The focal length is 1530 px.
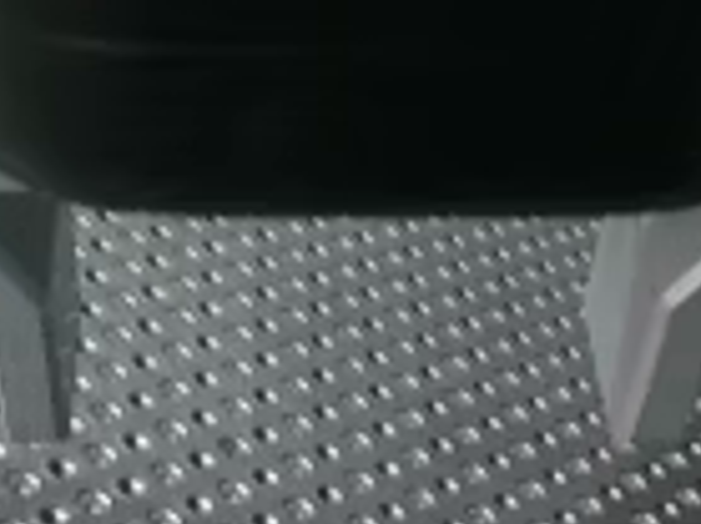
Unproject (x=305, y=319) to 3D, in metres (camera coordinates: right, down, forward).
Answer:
(-0.016, 0.020, 0.523)

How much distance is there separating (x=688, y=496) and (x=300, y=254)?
0.519ft

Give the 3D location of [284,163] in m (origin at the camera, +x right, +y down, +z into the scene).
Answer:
(-0.004, -0.006, 0.090)

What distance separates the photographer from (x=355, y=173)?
3.60 inches

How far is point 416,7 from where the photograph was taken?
83 millimetres

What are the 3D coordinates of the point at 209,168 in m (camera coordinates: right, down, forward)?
(-0.008, -0.006, 0.090)

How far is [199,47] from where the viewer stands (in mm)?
83

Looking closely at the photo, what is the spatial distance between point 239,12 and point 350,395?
1.376ft

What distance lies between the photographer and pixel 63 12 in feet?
0.266

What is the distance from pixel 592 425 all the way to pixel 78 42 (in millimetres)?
467

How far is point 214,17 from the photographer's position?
82mm

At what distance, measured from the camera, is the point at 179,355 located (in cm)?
48.2

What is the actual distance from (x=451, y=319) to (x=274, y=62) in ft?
1.563

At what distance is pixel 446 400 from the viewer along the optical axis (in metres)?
0.513

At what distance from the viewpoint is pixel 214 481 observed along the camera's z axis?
43.5 cm

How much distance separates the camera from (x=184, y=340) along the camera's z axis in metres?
0.486
